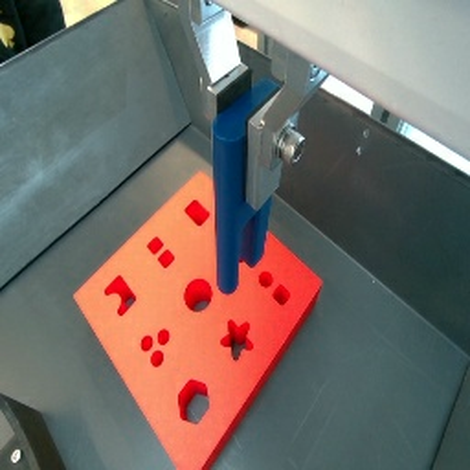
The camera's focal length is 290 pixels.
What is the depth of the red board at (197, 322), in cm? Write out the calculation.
Real size ~ 23.0 cm
Endpoints: (122, 246), (259, 384)
Apparent size = sqrt((259 - 122)**2 + (384 - 246)**2) = 194 px
Depth = focal length * real size / apparent size = 290 * 23.0 / 194 = 34.4 cm
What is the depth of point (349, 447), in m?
0.33
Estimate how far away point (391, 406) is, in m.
0.34
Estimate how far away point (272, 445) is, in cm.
32.9
